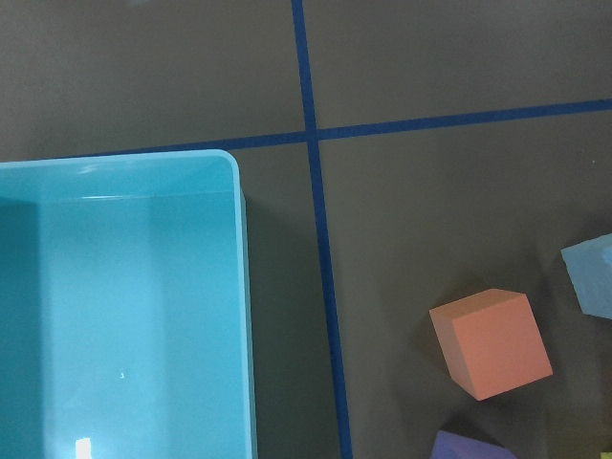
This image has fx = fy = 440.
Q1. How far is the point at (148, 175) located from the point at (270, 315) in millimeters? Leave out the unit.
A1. 152

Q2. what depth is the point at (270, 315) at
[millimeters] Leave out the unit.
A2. 383

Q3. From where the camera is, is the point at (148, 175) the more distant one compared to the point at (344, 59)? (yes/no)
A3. no

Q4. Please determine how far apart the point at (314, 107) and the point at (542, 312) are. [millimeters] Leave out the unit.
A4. 271

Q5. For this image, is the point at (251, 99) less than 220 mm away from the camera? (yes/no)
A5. no

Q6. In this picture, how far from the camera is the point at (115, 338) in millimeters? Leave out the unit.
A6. 375

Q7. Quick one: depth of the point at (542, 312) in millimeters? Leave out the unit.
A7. 389

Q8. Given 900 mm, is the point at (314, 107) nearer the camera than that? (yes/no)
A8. yes

